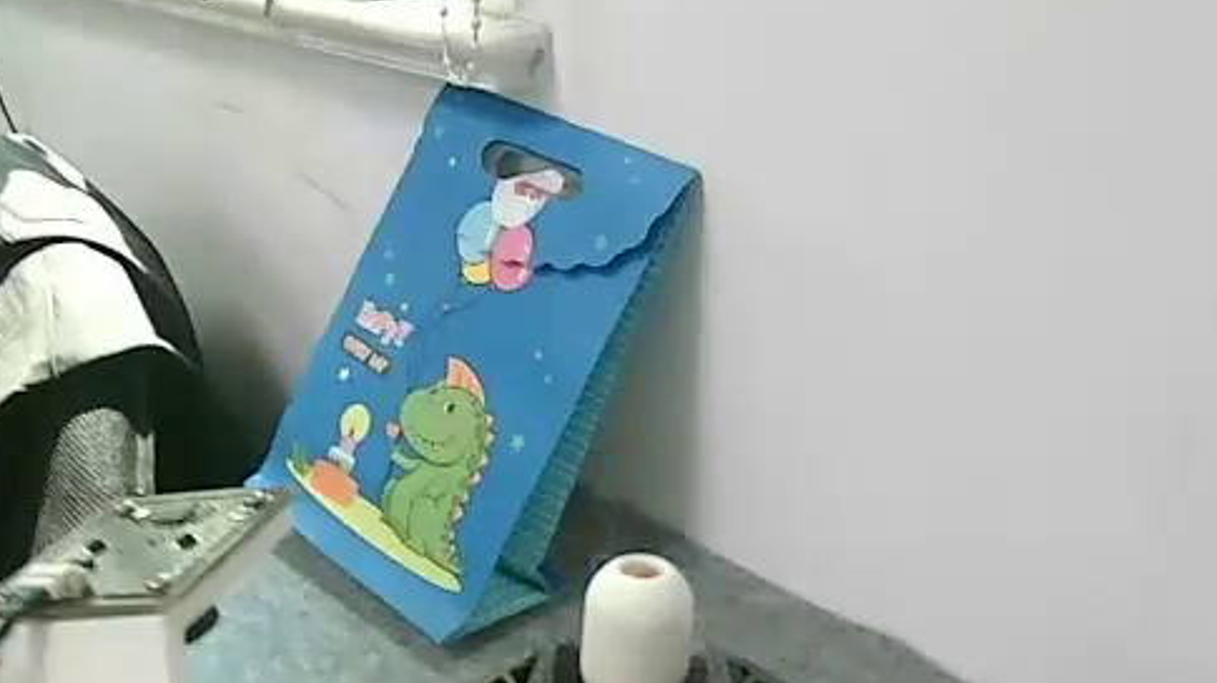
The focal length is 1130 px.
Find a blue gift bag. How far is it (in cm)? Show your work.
Location: (472, 367)
Edge pixels: (379, 595), (560, 119)
Size in the image = √((560 − 379)² + (595 − 119)²) = 509 px
Physical size ≈ 28.2 cm
Depth = focal length × physical size / size in the image = 1130 × 28.2 / 509 = 62.6 cm
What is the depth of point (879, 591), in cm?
58.0
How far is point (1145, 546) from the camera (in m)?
0.475
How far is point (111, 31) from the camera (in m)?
1.001
